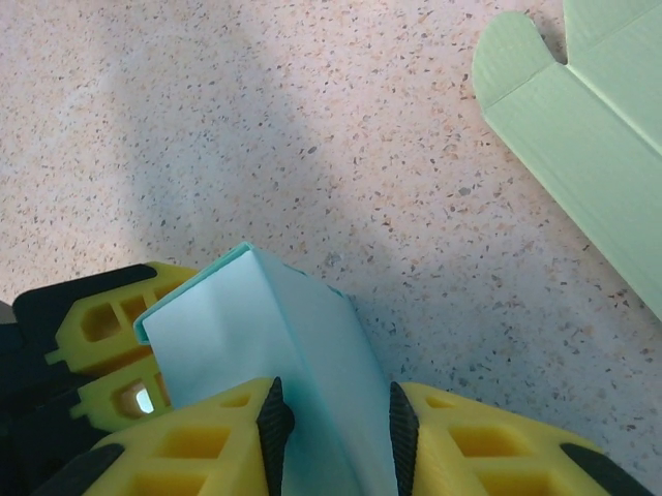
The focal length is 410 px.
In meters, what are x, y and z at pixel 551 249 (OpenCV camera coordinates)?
(0.093, -0.001, 0.171)

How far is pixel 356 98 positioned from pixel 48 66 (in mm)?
284

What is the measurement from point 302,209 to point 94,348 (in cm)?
12.6

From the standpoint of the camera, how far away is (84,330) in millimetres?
117

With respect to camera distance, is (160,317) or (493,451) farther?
(160,317)

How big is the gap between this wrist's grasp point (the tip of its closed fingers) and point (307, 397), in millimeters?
7

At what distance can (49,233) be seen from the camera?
287mm

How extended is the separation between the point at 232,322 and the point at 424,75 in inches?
6.70

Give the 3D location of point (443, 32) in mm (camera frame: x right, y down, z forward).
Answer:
(58, -116, 212)

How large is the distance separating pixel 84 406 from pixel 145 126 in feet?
0.726

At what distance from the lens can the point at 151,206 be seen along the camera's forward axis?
10.15 inches

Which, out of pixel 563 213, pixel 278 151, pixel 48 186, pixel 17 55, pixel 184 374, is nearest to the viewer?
pixel 184 374

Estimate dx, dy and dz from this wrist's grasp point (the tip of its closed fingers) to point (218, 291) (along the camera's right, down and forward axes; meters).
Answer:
(-0.031, -0.024, 0.012)

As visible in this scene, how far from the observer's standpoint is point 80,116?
1.000 ft

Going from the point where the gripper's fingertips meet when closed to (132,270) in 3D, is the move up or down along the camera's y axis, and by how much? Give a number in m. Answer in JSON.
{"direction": "up", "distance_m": 0.029}

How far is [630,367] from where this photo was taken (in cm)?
15.2

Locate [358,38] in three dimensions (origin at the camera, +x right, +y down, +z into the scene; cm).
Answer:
(1.5, -12.2, 23.0)

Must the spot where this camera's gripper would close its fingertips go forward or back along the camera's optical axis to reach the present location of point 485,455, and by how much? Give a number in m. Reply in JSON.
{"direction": "back", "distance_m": 0.022}

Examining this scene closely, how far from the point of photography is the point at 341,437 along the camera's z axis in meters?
0.091

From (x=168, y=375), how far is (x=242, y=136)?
0.563 ft

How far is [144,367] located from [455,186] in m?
0.150

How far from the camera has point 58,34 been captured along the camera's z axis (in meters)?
0.340

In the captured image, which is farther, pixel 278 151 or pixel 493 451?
pixel 278 151

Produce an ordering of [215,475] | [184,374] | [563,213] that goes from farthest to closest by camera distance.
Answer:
[563,213] → [184,374] → [215,475]

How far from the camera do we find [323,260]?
0.207 m

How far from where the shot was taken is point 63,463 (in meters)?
0.102
